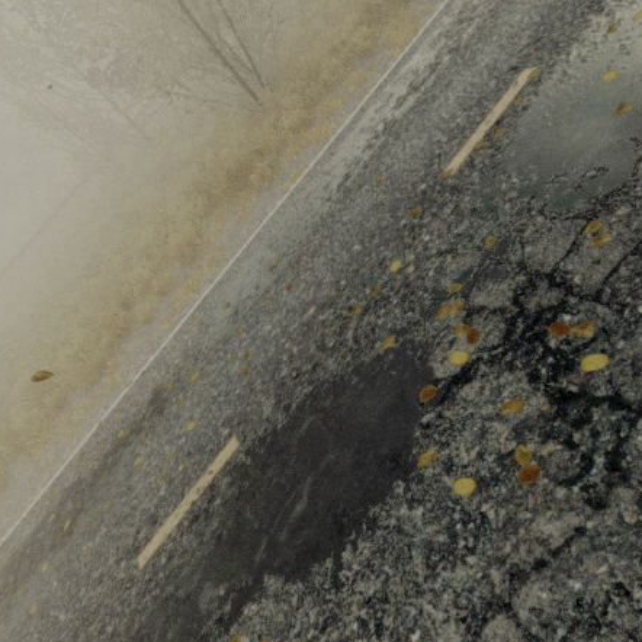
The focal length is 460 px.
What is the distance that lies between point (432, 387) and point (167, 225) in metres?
10.2

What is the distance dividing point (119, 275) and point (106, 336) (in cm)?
295

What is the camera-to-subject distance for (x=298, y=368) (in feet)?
15.3

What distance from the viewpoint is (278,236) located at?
704 centimetres

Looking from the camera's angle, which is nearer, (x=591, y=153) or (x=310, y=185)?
(x=591, y=153)

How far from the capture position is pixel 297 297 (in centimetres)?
551

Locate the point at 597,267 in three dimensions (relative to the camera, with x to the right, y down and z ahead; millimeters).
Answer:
(1904, -362, 3073)

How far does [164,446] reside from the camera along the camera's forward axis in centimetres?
557

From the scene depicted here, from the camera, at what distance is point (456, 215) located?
4364 millimetres

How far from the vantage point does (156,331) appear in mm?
8808

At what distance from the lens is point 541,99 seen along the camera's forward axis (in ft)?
14.8

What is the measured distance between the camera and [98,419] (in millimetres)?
8218

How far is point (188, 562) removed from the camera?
4.11 metres

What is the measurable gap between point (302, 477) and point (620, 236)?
9.77 feet

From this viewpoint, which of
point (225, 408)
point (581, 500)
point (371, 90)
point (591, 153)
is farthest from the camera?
point (371, 90)

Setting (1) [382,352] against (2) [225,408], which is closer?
(1) [382,352]

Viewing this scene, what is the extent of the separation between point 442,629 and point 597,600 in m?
0.84

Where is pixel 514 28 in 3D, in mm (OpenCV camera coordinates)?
(2411, -3611, 5715)

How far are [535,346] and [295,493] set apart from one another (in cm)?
216

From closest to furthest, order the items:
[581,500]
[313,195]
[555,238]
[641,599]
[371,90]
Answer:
[641,599] < [581,500] < [555,238] < [313,195] < [371,90]

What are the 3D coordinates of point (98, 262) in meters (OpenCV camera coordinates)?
(-6.62, -1.73, 14.53)

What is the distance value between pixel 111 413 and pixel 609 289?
713 centimetres
